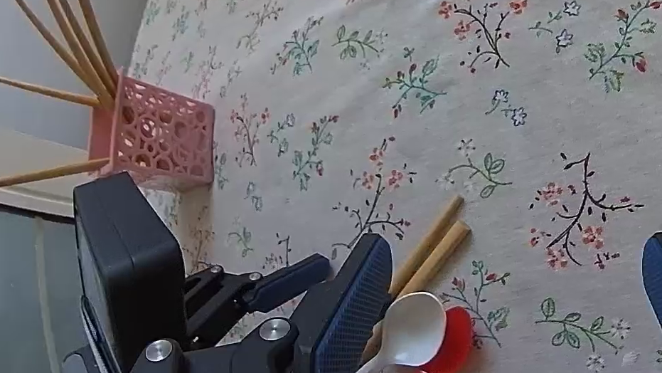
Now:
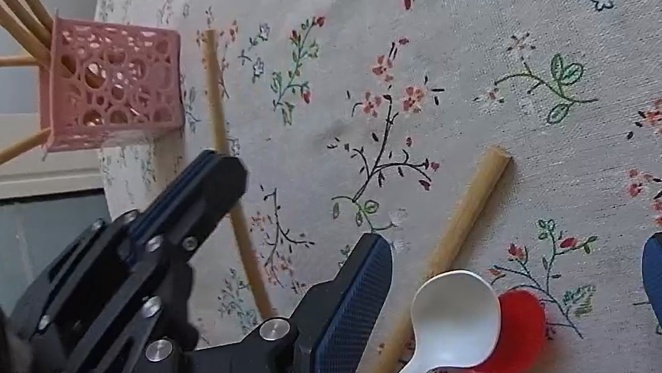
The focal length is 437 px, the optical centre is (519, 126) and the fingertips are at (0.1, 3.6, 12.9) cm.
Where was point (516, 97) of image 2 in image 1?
[462, 180]
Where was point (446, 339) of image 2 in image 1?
[404, 344]
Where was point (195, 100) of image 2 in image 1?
[226, 164]
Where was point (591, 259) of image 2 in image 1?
[506, 289]
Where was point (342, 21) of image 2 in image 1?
[350, 122]
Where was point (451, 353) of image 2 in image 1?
[406, 355]
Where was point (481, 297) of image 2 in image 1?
[433, 312]
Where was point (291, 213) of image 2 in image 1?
[299, 254]
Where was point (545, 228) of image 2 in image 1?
[476, 266]
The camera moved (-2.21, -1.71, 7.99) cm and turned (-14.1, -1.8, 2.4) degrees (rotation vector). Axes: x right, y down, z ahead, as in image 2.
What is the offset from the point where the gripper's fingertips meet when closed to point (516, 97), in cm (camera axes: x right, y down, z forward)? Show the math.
Match in image 1: (462, 180)
Lens distortion: small
Corrected for the turn = (462, 180) rotated by (14.1, 1.8, -2.4) degrees = (476, 74)
Parallax in x = 476 - 516 = -40 px
Pixels from centre = 476 - 519 = -43 px
Depth = (focal length · move right - pixels from centre · move ahead) / parallax = (437 · (-2.21) - (-43) · 7.99) / (-40) = (-965.77 - (-343.57)) / (-40) = -622.2 / (-40) = 15.6 cm
Right of the camera = (x - centre x) · depth / focal length = (516 - 519) · 15.6 / 437 = -0.1 cm
Down from the camera = (y - centre y) · depth / focal length = (97 - 126) · 15.6 / 437 = -1.0 cm
From the fingertips = (right, down, depth) - fingertips = (-0.1, -1.0, 15.6) - (0.1, 3.6, 12.9) = (-0.2, -4.6, 2.7) cm
Between the fingers? no
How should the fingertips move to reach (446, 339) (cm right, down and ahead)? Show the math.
Match in image 1: (404, 344)
Lens distortion: too large to triangulate
Depth ≈ 14.0 cm
Right of the camera ≈ -2.6 cm
Down from the camera ≈ 7.5 cm
From the fingertips = (right, down, depth) - fingertips = (-2.6, 7.5, 14.0) - (0.1, 3.6, 12.9) = (-2.7, 3.9, 1.1) cm
Between the fingers? no
